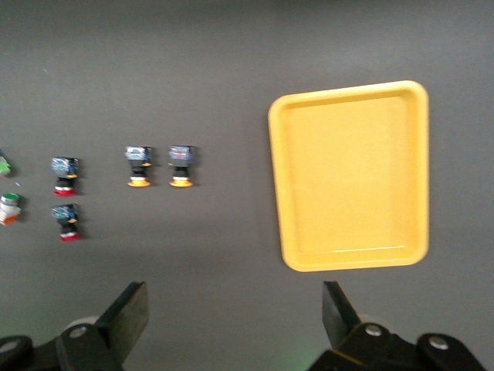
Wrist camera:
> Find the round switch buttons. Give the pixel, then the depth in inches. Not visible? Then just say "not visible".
not visible
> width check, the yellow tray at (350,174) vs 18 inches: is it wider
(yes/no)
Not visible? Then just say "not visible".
no
